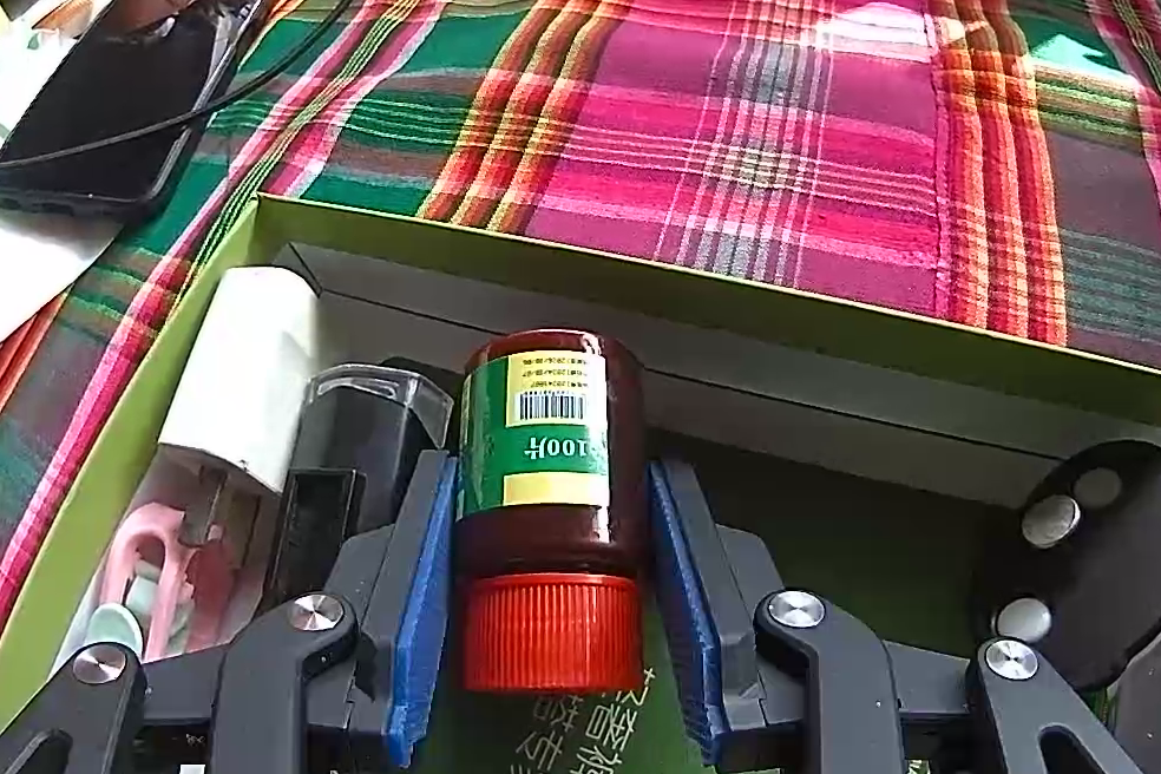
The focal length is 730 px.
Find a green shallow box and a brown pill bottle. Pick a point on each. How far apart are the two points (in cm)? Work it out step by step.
Green shallow box: at (854, 434), depth ≈ 12.3 cm
Brown pill bottle: at (552, 471), depth ≈ 10.3 cm
Offset across the image ≈ 5.5 cm
Depth offset = 12.3 − 10.3 = 2.0 cm
Straight-line distance = √(offset across the image² + depth offset²) = √(5.5² + 2.0²) = 5.9 cm
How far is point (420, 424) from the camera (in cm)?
12.8
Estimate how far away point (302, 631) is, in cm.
7.4
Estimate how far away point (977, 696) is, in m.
0.060
